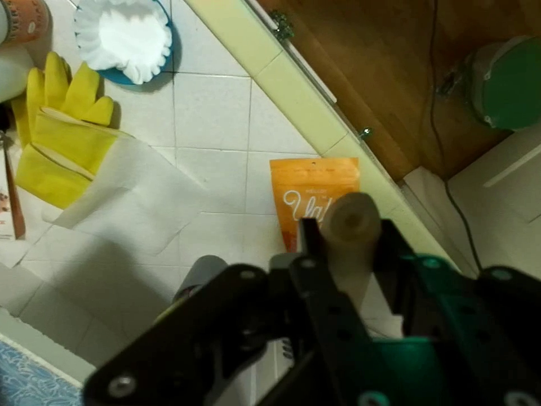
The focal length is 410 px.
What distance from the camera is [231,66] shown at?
1.864ft

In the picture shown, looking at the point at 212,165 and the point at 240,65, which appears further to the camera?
the point at 212,165

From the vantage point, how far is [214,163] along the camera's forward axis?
24.89 inches

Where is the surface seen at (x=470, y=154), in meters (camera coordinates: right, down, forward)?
(0.783, -0.191, 1.629)

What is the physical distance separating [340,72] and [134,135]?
40.16 inches

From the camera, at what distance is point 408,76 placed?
1472mm

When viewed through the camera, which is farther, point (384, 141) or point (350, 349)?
point (384, 141)

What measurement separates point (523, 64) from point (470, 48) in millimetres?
242

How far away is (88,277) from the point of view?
0.719 m

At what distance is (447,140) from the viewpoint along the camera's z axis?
5.237ft

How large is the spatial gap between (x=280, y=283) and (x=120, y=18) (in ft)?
1.736

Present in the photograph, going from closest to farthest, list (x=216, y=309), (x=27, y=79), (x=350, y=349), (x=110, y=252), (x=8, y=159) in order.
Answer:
(x=350, y=349) → (x=216, y=309) → (x=27, y=79) → (x=8, y=159) → (x=110, y=252)

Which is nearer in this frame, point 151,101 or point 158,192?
point 151,101

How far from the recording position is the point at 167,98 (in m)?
0.587

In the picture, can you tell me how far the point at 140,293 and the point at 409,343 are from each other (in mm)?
707

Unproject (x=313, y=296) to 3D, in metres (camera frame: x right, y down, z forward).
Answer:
(0.011, 0.023, 0.104)

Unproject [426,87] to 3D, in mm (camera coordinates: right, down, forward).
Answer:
(562, -417, 1494)

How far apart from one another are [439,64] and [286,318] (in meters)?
1.550

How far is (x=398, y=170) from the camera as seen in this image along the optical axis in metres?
1.639

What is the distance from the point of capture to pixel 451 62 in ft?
4.775

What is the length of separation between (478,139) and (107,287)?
1.450m

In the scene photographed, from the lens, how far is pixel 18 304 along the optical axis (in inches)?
25.94

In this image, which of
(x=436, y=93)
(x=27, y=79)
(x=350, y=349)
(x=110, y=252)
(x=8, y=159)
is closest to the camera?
(x=350, y=349)
